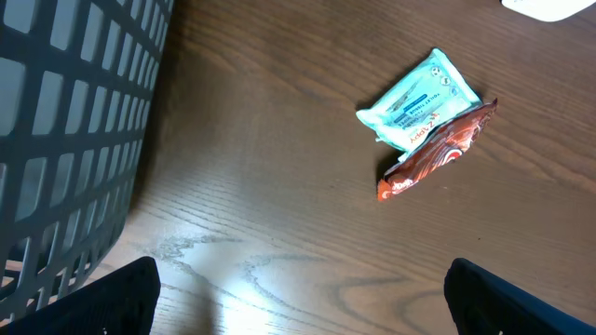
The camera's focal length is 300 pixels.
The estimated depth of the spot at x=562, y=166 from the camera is 41.3 cm.
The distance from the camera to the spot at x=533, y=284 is 42.9 cm.
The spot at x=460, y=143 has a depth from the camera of 33.4 cm.
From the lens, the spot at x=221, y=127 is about 33.5 cm away.
